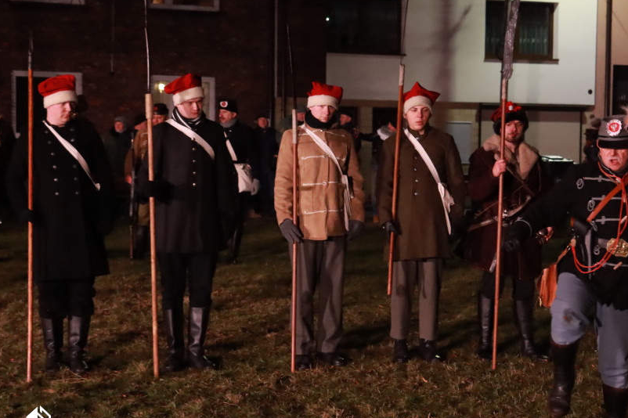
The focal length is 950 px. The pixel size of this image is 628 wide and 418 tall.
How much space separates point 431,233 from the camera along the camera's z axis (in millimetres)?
7256

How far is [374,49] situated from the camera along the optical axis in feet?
85.2

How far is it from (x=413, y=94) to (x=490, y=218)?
3.88 feet

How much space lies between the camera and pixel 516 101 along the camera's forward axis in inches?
1071

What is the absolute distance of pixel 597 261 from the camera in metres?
5.48

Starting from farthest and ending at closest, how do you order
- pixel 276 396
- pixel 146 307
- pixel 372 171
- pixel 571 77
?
pixel 571 77
pixel 372 171
pixel 146 307
pixel 276 396

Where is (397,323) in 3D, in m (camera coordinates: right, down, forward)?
(0.65, 0.89, 7.37)

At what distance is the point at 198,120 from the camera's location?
695 centimetres

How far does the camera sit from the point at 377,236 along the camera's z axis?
1491cm

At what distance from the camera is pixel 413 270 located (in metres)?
7.42

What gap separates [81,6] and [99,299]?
44.6ft

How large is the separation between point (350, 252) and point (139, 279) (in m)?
3.49

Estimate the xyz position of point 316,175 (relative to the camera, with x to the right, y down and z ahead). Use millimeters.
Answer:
(21, -249, 7109)

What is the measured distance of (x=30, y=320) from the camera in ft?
22.5

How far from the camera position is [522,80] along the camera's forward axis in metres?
26.9

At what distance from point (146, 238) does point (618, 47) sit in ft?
63.4

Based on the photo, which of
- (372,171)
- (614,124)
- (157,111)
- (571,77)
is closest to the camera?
(614,124)

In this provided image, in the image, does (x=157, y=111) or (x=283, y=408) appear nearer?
(x=283, y=408)

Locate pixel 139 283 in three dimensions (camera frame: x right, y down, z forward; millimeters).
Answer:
(-1954, 839, 10656)

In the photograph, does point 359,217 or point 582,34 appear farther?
point 582,34

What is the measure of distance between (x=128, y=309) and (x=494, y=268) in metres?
3.78

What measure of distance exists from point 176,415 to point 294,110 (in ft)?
7.13

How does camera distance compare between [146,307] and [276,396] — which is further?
[146,307]
